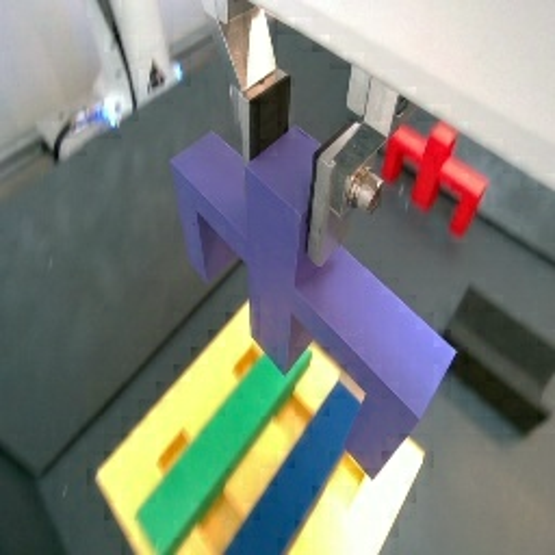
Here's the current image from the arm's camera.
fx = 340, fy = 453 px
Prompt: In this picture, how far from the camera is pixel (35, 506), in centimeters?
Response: Its depth is about 35.0 centimeters.

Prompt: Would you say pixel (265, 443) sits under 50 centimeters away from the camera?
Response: Yes.

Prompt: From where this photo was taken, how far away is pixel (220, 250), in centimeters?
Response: Somewhere near 24.6 centimeters.

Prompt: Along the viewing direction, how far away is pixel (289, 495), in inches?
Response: Maybe 11.6 inches.

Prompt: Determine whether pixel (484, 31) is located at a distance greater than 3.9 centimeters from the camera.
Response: Yes.

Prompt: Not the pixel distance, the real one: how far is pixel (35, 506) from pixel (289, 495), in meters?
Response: Just about 0.269 meters.

